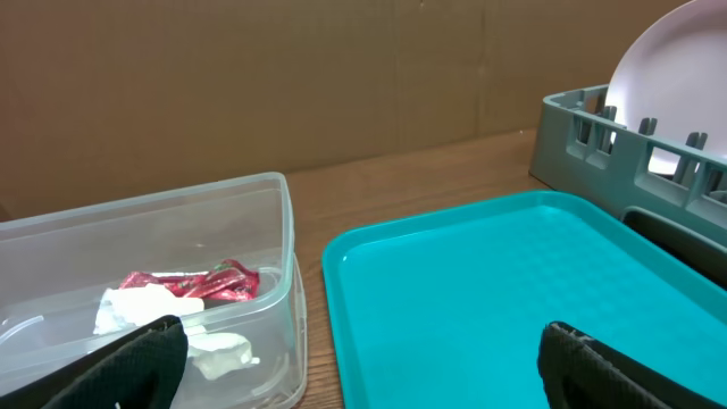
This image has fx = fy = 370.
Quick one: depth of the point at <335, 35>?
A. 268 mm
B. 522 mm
B
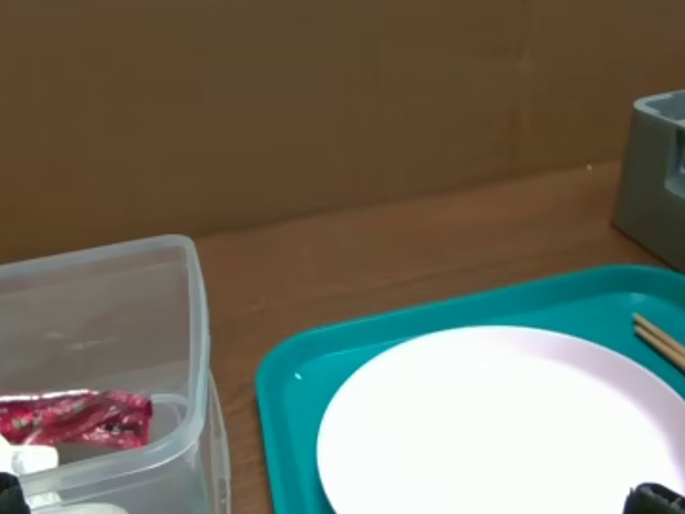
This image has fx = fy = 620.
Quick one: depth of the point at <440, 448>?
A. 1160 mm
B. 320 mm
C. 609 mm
B
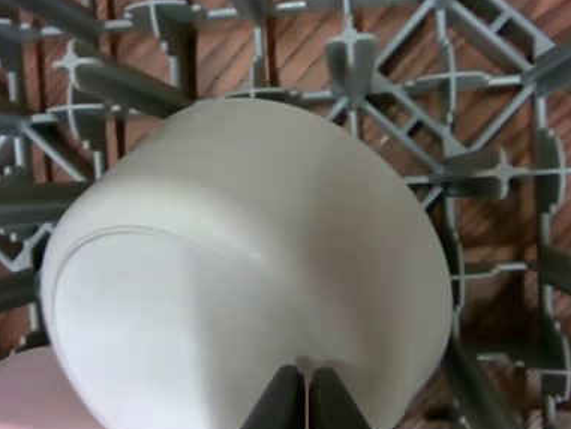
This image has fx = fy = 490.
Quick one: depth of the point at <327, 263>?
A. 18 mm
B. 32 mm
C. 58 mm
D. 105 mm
D
